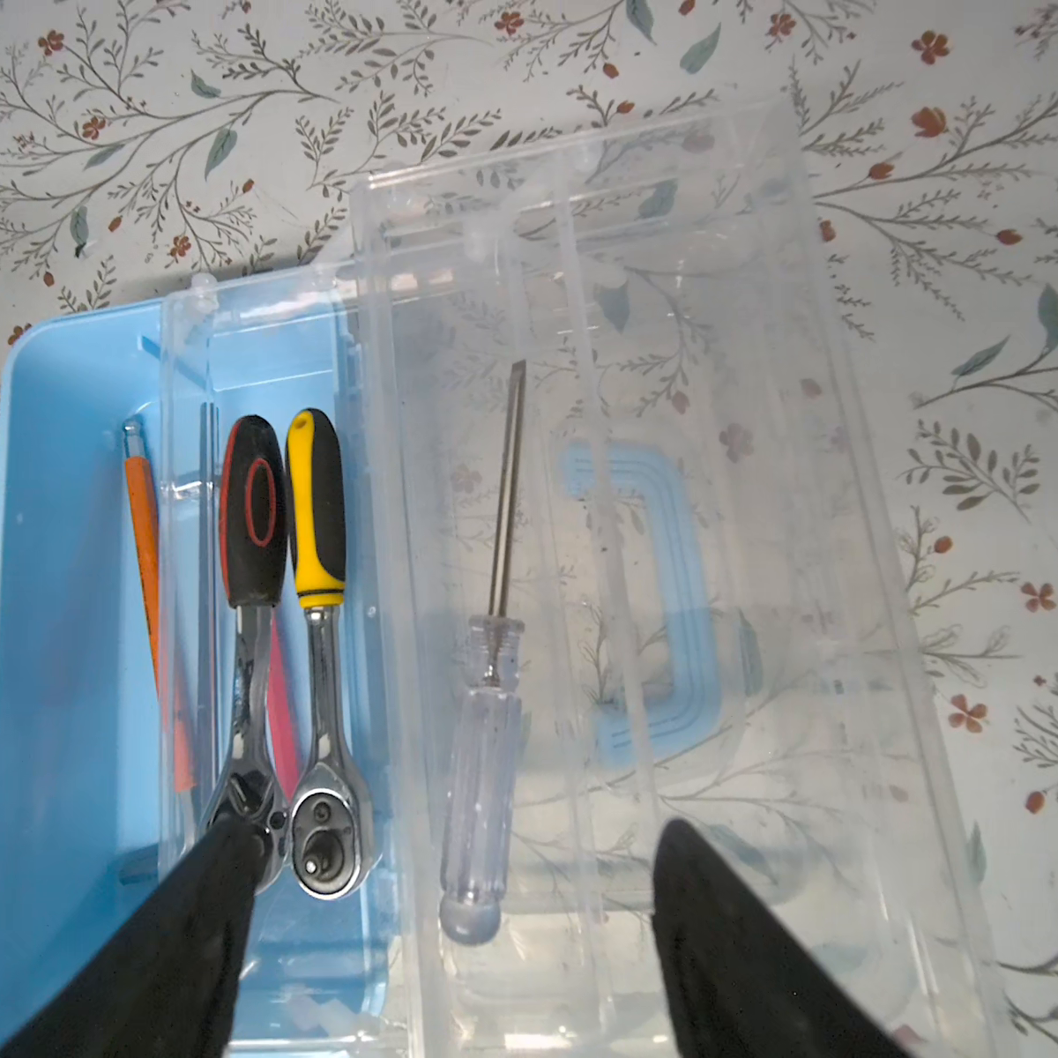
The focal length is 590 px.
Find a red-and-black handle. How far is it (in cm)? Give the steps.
Position in the image: (251, 479)
Edges: (253, 415), (253, 604)
Span in the image = 604 − 415 = 189 px
Physical span ≈ 6.5 cm
Depth = focal length × physical span / span in the image = 590 × 6.5 / 189 = 20.3 cm
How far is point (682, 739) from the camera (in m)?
0.255
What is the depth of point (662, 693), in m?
0.259
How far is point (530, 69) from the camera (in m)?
0.327
